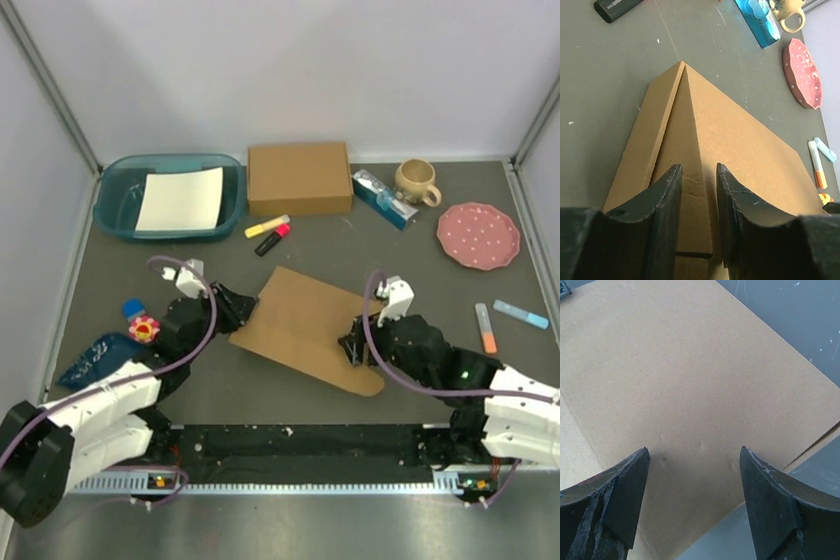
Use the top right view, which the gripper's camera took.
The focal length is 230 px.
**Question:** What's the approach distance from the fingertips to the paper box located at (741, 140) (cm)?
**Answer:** About 6.1 cm.

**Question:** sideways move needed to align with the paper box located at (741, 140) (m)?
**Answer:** 0.042 m to the right.

